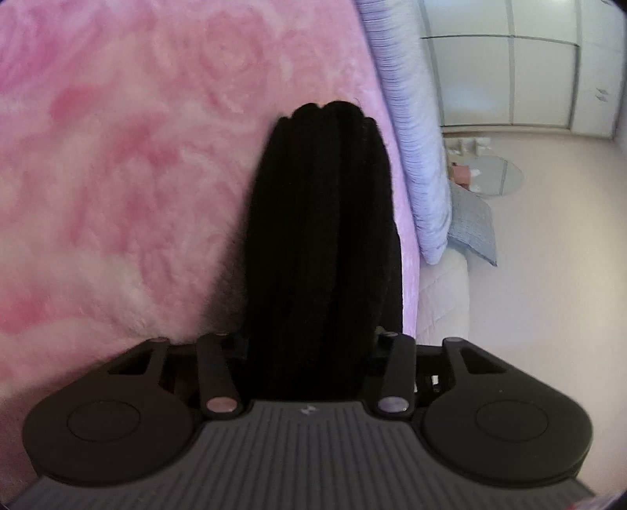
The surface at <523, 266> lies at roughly 54.6 inches from the camera.
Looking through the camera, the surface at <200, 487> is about 1.4 inches away.
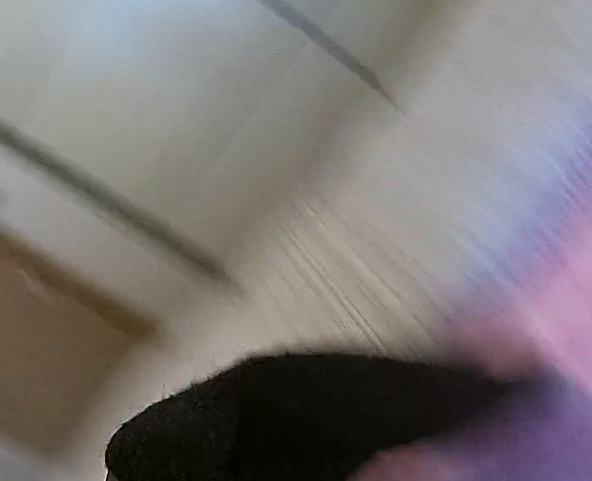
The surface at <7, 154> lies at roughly 80.0 inches from the camera.
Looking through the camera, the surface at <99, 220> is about 89.0 inches away.
